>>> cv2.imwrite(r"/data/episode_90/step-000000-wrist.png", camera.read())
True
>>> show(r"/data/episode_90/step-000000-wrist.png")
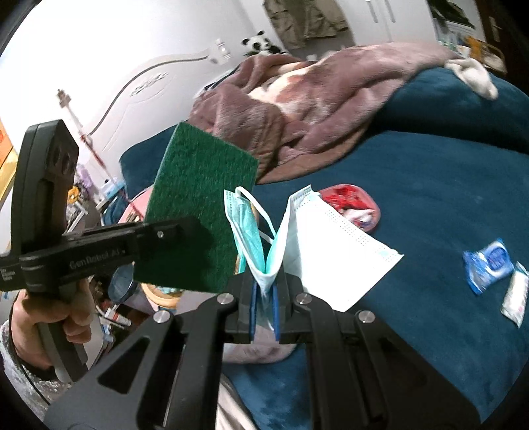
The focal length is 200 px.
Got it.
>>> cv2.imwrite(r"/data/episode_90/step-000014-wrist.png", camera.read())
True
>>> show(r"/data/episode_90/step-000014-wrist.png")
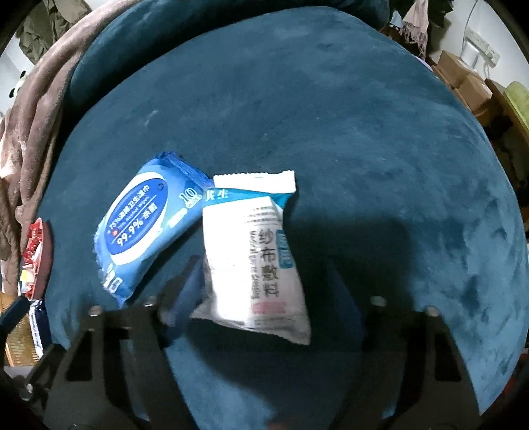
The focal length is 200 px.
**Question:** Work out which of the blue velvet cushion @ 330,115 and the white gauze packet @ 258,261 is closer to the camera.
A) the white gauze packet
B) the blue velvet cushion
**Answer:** A

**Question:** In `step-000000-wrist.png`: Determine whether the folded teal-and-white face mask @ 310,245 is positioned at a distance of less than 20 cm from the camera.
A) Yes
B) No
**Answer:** A

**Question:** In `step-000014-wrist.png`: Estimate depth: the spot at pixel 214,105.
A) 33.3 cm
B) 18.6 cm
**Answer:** B

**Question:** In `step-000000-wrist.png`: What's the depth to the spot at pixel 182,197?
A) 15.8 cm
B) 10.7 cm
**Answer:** A

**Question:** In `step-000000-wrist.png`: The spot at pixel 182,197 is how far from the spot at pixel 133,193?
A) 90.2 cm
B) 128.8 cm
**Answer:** A

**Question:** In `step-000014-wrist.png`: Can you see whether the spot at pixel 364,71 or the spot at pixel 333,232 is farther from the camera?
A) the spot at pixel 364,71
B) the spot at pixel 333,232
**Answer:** A

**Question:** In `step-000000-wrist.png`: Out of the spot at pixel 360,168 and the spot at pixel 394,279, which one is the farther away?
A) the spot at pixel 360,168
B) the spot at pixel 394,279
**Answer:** A

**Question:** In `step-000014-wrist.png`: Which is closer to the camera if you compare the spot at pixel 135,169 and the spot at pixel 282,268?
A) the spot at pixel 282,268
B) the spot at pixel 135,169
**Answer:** A

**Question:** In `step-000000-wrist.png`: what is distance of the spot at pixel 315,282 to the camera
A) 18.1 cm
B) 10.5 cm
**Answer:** B

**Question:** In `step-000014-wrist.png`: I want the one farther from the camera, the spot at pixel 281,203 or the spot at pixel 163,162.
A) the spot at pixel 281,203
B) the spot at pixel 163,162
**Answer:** B

